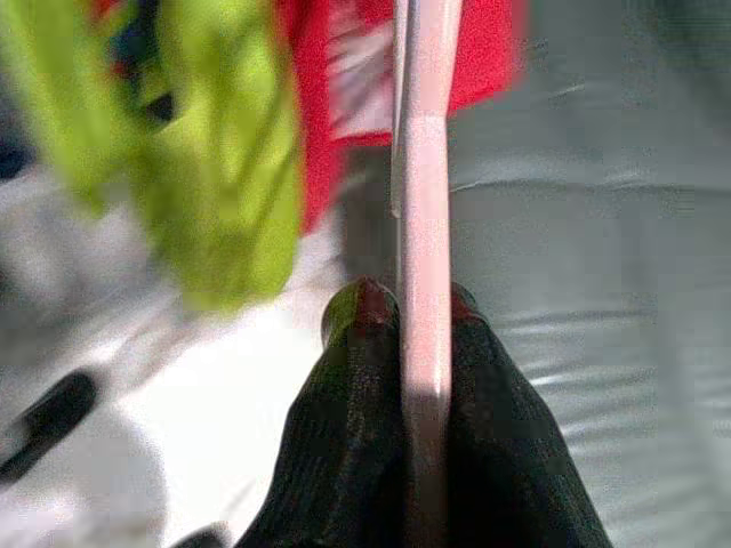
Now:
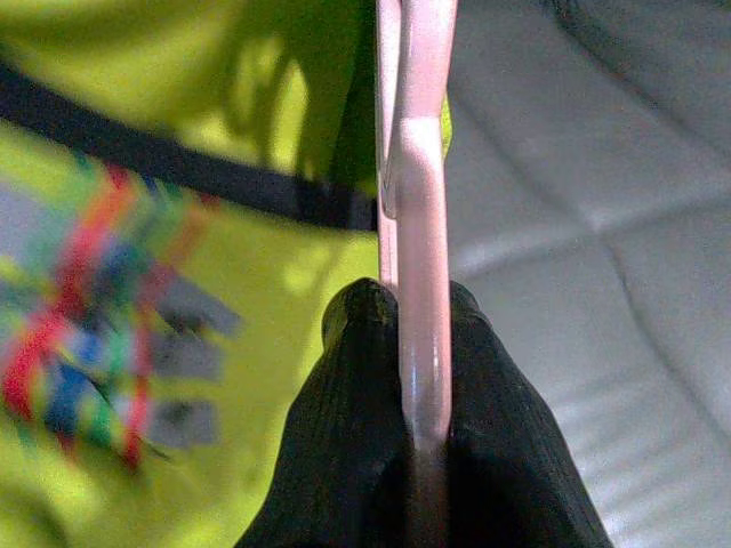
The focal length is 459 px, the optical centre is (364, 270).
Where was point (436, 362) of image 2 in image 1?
moved
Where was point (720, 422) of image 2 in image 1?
[688, 369]
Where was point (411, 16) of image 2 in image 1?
moved
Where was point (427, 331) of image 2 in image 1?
moved
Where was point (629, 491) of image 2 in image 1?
[598, 402]
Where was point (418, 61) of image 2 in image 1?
moved
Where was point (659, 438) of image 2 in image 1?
[635, 367]
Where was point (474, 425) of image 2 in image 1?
on the gripper
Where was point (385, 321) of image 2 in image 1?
on the gripper
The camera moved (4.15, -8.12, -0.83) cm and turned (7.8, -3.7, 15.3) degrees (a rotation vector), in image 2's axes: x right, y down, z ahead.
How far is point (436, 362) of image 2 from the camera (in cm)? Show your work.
Match in image 1: it moved, so can't triangulate
Estimated depth: about 6.1 cm
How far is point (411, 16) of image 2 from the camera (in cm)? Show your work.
Match in image 1: it moved, so can't triangulate
Estimated depth: about 5.7 cm
